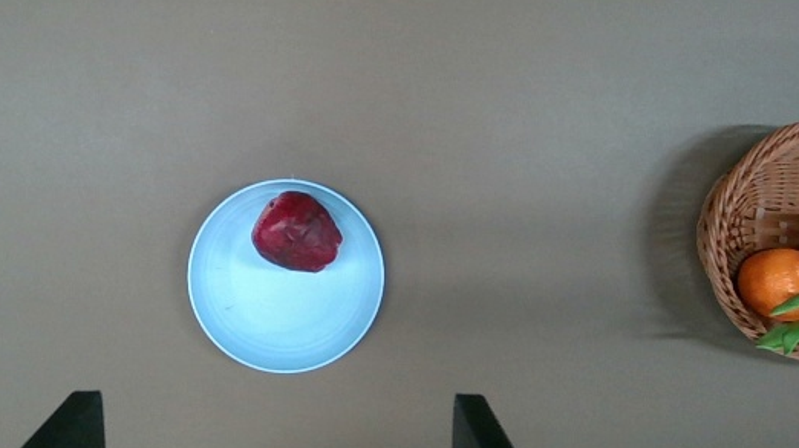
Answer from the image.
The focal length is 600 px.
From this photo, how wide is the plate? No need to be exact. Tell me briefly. Approximately 20 cm.
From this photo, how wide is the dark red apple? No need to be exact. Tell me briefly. Approximately 8 cm.
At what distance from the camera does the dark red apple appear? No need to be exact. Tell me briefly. Depth: 54 cm.
